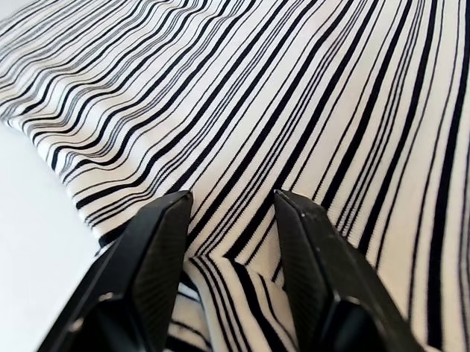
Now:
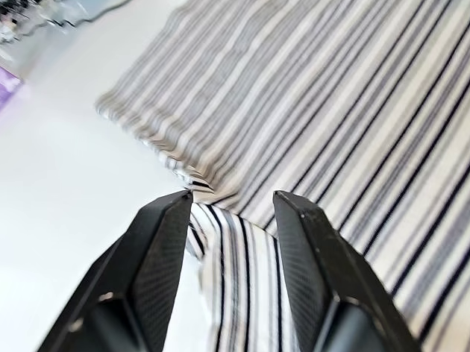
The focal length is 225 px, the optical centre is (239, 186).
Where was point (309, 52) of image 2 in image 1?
out of view
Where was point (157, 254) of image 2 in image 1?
on the gripper
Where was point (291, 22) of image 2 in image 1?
out of view
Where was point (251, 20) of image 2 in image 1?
out of view
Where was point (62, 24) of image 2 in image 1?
out of view
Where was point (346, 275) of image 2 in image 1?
on the gripper
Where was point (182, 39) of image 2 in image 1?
out of view
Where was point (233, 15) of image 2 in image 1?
out of view
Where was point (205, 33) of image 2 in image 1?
out of view
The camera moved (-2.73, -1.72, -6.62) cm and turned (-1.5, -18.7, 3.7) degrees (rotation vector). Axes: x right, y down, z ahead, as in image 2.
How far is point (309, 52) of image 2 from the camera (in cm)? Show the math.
Same point in image 1: out of view, so can't triangulate
Estimated depth ≈ 20.6 cm
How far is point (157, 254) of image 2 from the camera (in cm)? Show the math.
Same point in image 1: it moves with the camera, so can't triangulate
Estimated depth ≈ 6.5 cm
